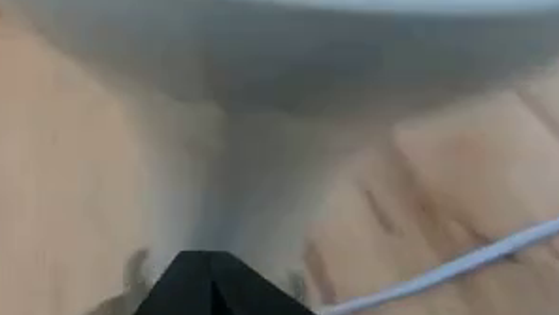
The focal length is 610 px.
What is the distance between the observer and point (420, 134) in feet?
1.11

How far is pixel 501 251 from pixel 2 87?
0.25 meters

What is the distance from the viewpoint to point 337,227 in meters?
0.27

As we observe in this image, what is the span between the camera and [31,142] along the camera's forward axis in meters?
0.28

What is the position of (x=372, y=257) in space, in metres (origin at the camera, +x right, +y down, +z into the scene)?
(0.037, 0.042, 0.265)

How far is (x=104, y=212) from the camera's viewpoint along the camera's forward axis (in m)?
0.25

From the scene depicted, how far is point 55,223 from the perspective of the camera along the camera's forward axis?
0.24m

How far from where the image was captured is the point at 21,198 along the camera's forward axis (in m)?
0.25

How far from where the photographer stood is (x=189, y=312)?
76 millimetres

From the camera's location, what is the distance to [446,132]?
343 millimetres

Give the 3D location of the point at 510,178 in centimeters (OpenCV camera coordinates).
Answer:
(11.0, 1.0, 32.3)

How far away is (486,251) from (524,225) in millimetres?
29

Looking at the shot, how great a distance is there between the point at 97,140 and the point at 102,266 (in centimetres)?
7.8

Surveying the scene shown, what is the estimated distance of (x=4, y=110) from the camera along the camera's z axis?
0.954ft

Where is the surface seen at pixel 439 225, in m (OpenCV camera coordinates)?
(0.069, 0.030, 0.288)

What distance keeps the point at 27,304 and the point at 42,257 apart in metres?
0.02

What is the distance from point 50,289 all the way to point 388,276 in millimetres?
135
